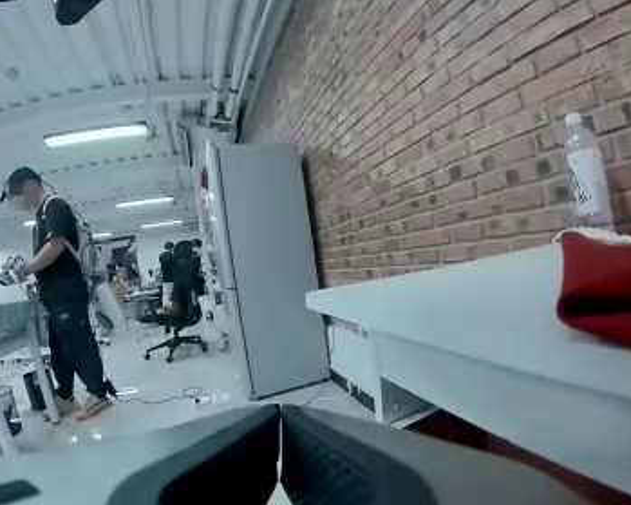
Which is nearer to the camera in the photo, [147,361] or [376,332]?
[376,332]

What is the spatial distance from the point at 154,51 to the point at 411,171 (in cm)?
264.3

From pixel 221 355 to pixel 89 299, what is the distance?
1324mm

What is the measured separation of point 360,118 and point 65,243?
5.454 feet

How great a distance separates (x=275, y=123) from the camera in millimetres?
2157

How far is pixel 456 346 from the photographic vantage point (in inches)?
3.91

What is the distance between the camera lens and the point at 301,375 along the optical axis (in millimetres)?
1546

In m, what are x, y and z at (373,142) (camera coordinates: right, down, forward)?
(0.244, -0.456, 1.100)

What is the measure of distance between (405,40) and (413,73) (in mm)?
131

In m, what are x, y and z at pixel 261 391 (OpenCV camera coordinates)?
(-0.302, 0.806, 1.436)

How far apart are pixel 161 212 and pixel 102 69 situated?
228.2 cm

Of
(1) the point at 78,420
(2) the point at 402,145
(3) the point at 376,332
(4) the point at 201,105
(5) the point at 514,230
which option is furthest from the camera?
(4) the point at 201,105

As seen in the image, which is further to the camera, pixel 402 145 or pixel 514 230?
pixel 402 145

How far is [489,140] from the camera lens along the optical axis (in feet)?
2.155

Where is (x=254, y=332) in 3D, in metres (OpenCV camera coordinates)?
(-0.338, 0.444, 1.448)

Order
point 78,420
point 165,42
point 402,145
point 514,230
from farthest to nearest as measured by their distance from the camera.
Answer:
1. point 165,42
2. point 78,420
3. point 402,145
4. point 514,230

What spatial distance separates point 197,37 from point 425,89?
2.331m

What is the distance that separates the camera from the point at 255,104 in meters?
2.625

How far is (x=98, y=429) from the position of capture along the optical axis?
3.441 feet

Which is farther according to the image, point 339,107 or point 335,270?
point 335,270

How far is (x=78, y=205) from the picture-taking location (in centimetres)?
337.4

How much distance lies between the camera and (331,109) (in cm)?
135.4

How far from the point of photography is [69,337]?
1176 millimetres
